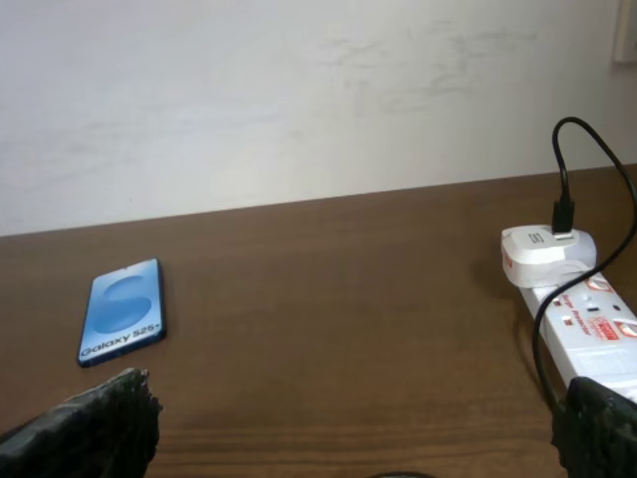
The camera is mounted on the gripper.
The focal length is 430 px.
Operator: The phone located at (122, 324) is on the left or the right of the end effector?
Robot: Left
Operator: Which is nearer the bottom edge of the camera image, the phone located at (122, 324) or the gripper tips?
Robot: The gripper tips
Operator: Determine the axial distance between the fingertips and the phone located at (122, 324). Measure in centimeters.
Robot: 26.3 centimeters
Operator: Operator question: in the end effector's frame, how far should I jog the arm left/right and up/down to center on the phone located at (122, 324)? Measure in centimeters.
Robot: Left 22.8 centimeters; down 17.3 centimeters
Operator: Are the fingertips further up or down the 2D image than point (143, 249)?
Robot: Down
